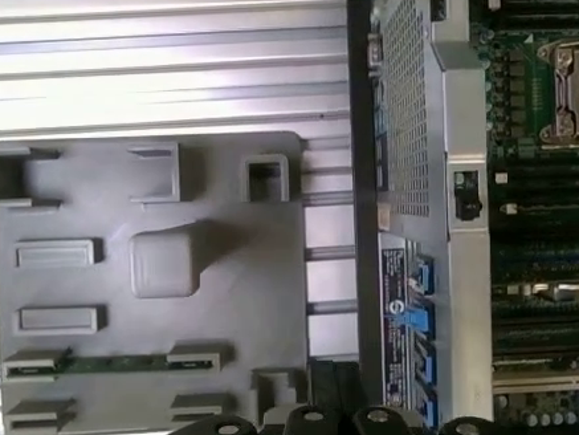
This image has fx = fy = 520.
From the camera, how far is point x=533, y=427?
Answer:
About 14.0 in.
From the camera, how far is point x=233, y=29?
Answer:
About 14.6 in.
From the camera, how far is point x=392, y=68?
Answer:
About 11.7 in.
